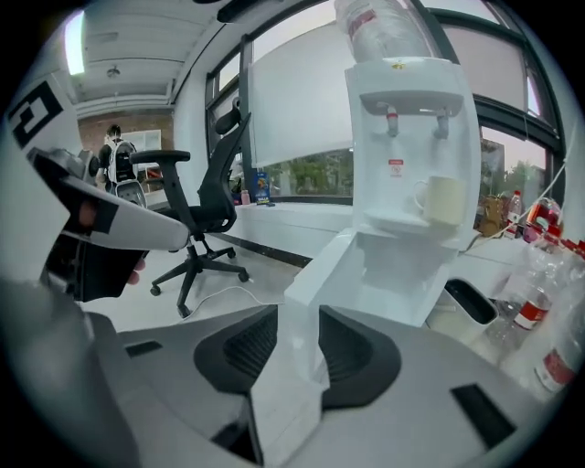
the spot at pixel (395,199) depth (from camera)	28.7 cm.
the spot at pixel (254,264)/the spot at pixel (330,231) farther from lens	The spot at pixel (254,264).
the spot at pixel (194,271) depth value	70.8 cm.
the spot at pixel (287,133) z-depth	100.7 cm.
